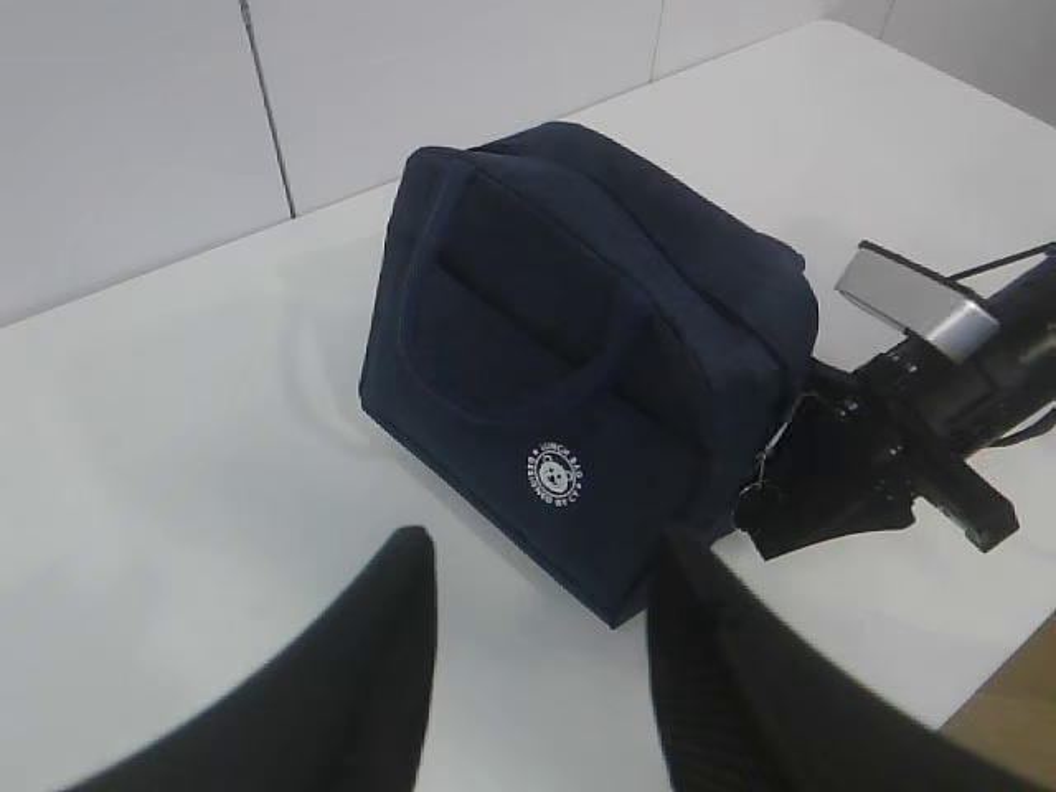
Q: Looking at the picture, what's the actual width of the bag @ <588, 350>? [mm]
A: I'd put it at 224 mm.
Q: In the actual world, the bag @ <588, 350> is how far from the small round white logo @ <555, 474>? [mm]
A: I'd say 76 mm.
